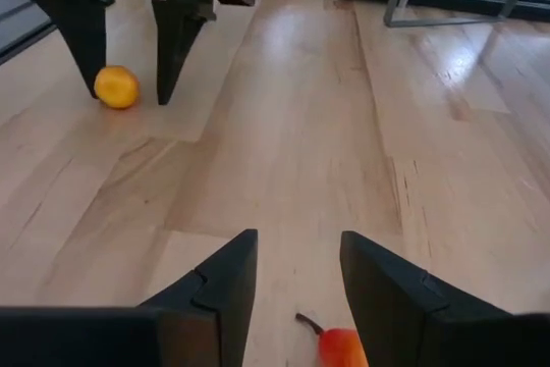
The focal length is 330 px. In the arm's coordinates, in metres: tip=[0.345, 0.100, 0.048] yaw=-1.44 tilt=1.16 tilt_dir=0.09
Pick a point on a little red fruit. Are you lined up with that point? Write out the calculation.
Little red fruit: at (343, 348)
Where the gripper would land if lowered straight down: (286, 325)
Error right in the picture ≈ 0.019 m
Error up in the picture ≈ -0.019 m
Picture right, in the arm's axes = (cos(yaw), sin(yaw)) = (cos(-1.44), sin(-1.44)) = (0.130, -0.991)
Picture up, in the arm's axes = (-sin(yaw), cos(yaw)) = (0.991, 0.130)
Move = error right × picture right + error up × picture up = 0.019 × (0.130, -0.991) + (-0.019) × (0.991, 0.130) = (-0.016, -0.021) m
New position = tip + move = (0.345, 0.100) + (-0.016, -0.021) = (0.329, 0.079) m
Length of the move = √((-0.016)² + (-0.021)²) = 0.026 m
Lined up (within 0.02 m)? 0.026 ≥ 0.02, so no
